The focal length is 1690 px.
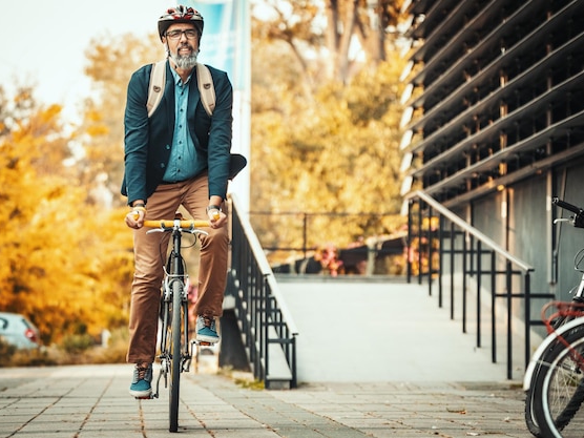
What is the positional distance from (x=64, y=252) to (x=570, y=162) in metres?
24.3

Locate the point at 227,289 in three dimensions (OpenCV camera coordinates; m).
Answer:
(-0.69, 0.75, 17.92)

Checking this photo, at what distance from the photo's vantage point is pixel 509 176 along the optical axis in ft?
57.5

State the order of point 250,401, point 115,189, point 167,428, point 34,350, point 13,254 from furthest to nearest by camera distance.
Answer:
point 115,189 → point 13,254 → point 34,350 → point 250,401 → point 167,428

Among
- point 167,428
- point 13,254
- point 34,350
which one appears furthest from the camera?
point 13,254

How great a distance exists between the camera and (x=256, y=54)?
6734 centimetres

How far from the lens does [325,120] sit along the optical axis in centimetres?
4193

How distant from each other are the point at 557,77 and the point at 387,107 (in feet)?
84.8

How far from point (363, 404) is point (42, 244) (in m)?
27.0

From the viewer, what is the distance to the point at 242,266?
53.5 feet

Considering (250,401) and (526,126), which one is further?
(526,126)

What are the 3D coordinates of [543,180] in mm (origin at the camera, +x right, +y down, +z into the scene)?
(2447, -378, 16397)

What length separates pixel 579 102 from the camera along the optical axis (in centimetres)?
1534

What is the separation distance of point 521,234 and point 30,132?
76.4ft

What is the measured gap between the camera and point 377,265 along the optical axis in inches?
1325

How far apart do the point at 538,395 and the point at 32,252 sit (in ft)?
103

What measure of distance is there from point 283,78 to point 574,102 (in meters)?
46.8

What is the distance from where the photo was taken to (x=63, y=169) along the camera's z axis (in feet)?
175

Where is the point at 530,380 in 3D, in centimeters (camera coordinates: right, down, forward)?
(93, 63, 655)

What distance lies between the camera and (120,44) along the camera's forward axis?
67.1 m

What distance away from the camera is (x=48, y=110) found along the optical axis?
39.3 meters

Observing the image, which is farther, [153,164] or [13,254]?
[13,254]

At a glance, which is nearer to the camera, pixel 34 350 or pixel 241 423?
pixel 241 423
